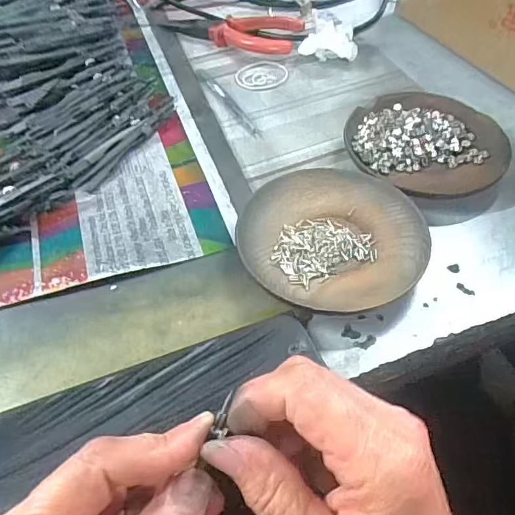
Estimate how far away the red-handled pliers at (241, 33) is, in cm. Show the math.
Edge pixels: (159, 24), (303, 31)
Actual span parallel to the image plane ≈ 14.0 cm
Apparent span = √((303 - 159)² + (31 - 24)²) = 144 px
Focal length ≈ 480 px
Distance from the camera = focal length · actual span / apparent span = 480 · 14.0 / 144 = 46.7 cm
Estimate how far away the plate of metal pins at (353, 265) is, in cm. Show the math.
Edge pixels: (235, 240), (431, 240)
Actual span parallel to the image plane ≈ 12.5 cm
Apparent span = 431 - 235 = 196 px
Distance from the camera = focal length · actual span / apparent span = 480 · 12.5 / 196 = 30.6 cm
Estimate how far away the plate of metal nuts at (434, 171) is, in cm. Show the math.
Edge pixels: (355, 109), (498, 180)
Actual span parallel to the image plane ≈ 12.0 cm
Apparent span = √((498 - 355)² + (180 - 109)²) = 160 px
Distance from the camera = focal length · actual span / apparent span = 480 · 12.0 / 160 = 36.0 cm
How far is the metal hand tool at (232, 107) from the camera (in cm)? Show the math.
Edge pixels: (197, 70), (261, 137)
Actual span parallel to the image plane ≈ 7.8 cm
Apparent span = √((261 - 197)² + (137 - 70)²) = 93 px
Distance from the camera = focal length · actual span / apparent span = 480 · 7.8 / 93 = 40.3 cm
